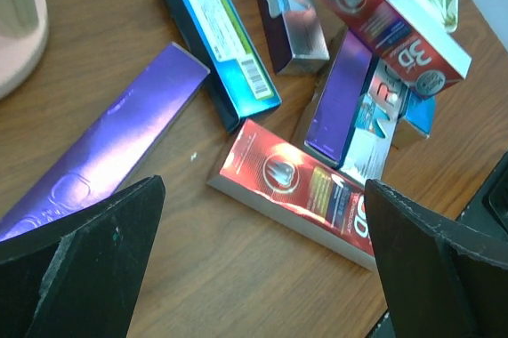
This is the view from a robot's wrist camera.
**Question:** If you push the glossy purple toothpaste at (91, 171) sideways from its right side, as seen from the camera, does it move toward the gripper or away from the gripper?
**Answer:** Away from the gripper.

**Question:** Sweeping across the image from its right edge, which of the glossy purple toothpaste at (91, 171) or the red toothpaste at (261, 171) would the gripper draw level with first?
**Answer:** The red toothpaste.

